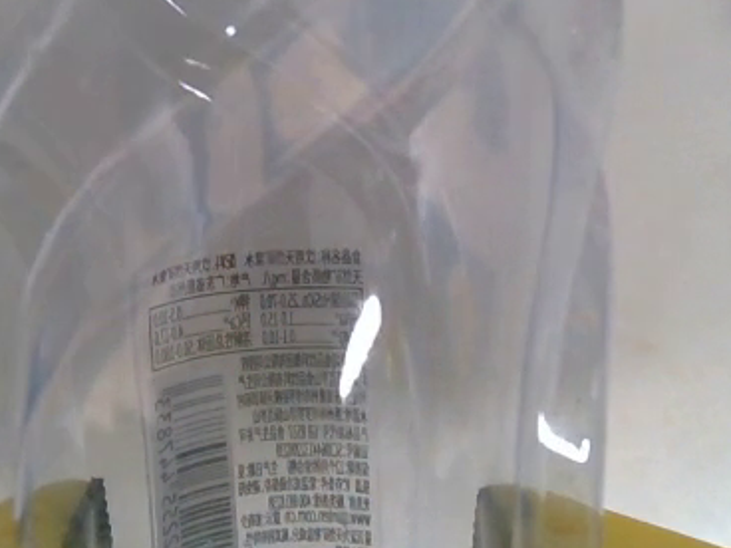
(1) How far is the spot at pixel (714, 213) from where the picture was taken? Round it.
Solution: 5 in or so.
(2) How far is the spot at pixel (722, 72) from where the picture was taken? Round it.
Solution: 5 in or so.
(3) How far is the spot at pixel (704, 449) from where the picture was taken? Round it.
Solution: 6 in or so.
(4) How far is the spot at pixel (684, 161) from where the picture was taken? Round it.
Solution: 5 in or so.
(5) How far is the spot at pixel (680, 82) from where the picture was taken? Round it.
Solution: 5 in or so.
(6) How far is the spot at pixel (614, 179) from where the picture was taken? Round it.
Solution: 5 in or so.
